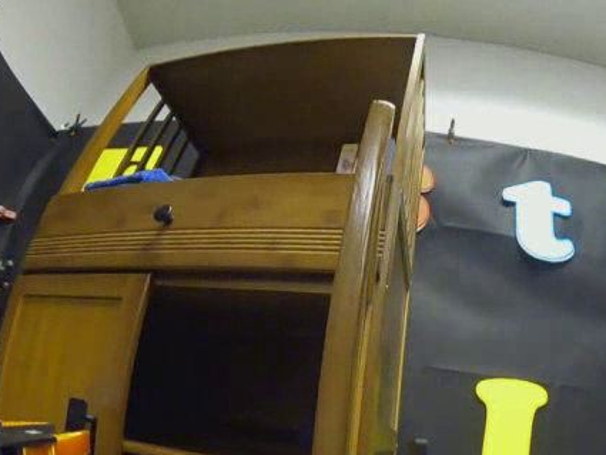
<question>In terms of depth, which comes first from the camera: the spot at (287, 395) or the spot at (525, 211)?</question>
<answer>The spot at (287, 395)</answer>
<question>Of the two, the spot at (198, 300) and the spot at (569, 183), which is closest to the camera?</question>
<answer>The spot at (198, 300)</answer>
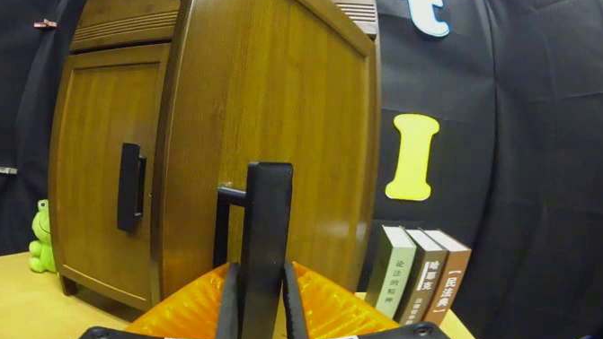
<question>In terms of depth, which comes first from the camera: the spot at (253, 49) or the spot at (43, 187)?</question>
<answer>The spot at (253, 49)</answer>
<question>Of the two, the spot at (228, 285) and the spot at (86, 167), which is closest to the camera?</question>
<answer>The spot at (228, 285)</answer>
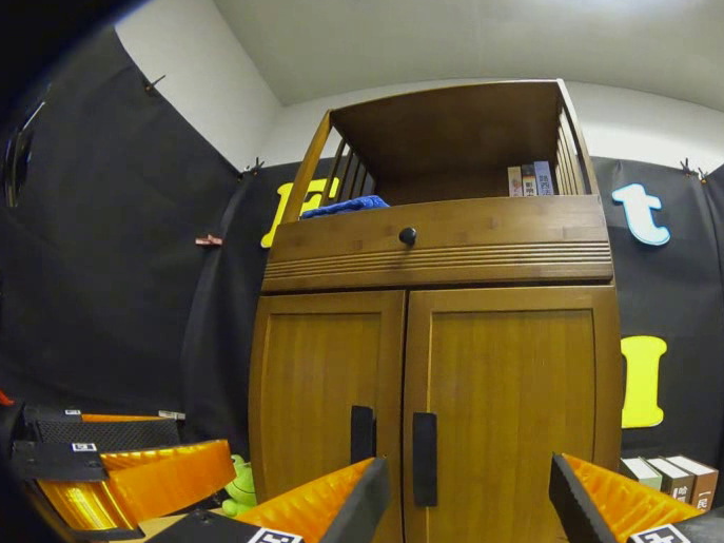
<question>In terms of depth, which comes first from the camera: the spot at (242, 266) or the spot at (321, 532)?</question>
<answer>The spot at (321, 532)</answer>
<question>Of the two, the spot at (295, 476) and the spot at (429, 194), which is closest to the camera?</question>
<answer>The spot at (295, 476)</answer>
